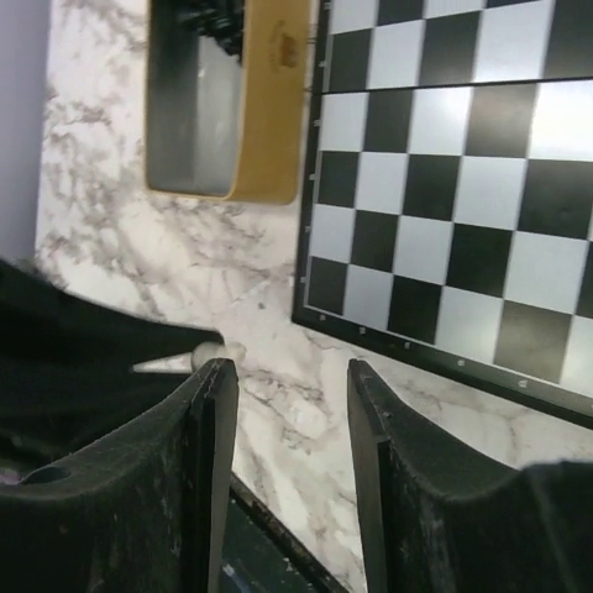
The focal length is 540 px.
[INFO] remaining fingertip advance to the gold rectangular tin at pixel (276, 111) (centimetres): 22.0
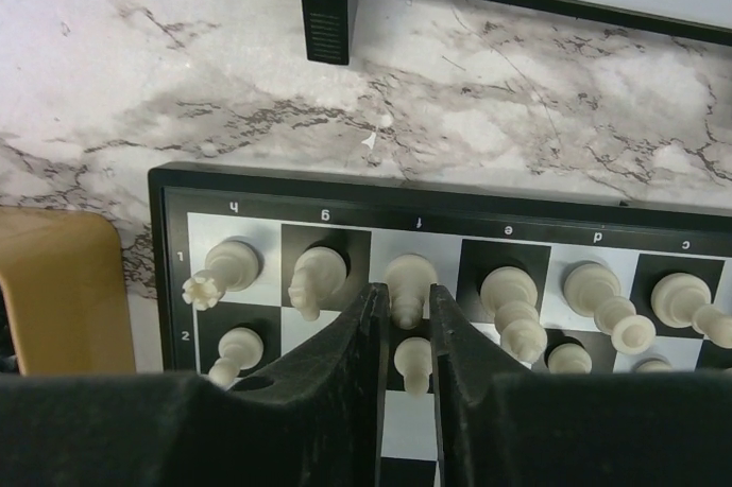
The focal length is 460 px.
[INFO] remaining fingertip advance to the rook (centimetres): 0.9
